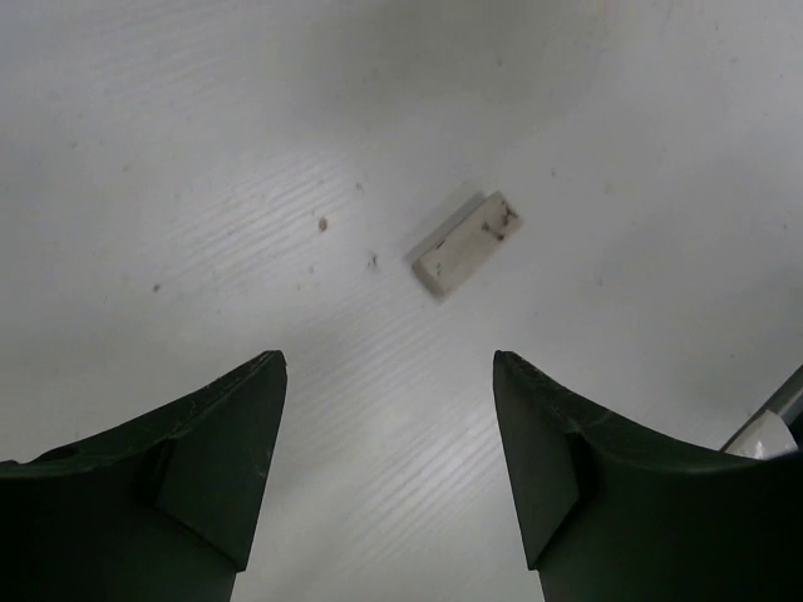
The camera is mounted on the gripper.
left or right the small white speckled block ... Right
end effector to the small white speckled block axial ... 3.2 in
